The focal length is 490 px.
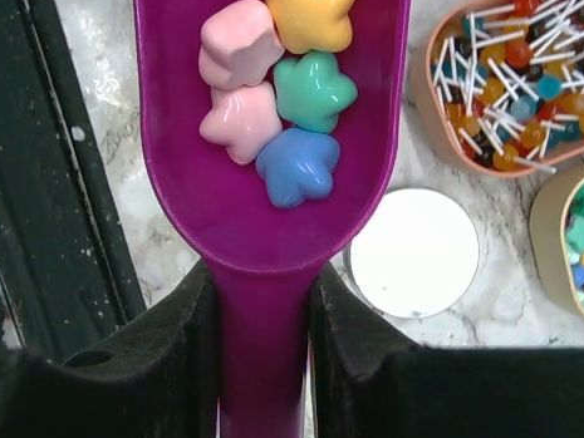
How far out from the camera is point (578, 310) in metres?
0.285

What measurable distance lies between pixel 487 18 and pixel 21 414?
0.309 metres

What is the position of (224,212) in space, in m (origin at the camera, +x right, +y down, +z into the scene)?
(-0.017, -0.002, 0.122)

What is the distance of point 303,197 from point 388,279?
0.644 ft

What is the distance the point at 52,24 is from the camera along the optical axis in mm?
295

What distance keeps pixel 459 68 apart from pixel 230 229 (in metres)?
0.223

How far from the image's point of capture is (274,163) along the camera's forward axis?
127 mm

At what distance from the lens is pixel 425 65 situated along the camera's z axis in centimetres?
26.7

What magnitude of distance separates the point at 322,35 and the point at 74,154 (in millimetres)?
239

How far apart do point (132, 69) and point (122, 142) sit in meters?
0.045

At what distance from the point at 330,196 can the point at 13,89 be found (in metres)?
0.260

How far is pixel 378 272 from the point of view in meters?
0.309

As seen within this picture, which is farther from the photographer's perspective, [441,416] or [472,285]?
[472,285]

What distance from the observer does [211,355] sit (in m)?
0.102

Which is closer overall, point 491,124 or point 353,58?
point 353,58

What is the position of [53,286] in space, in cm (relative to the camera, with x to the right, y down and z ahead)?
(-15.0, 4.2, 30.9)

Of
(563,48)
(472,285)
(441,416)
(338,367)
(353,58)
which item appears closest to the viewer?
(441,416)

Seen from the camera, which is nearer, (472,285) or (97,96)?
(97,96)

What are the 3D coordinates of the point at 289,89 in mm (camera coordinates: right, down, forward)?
(-1, -32, 122)

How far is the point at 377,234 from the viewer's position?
30.6cm

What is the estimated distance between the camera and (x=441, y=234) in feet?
1.011

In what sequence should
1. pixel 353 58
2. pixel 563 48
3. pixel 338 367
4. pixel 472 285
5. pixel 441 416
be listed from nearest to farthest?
pixel 441 416
pixel 338 367
pixel 353 58
pixel 563 48
pixel 472 285

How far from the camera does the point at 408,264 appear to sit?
310 millimetres
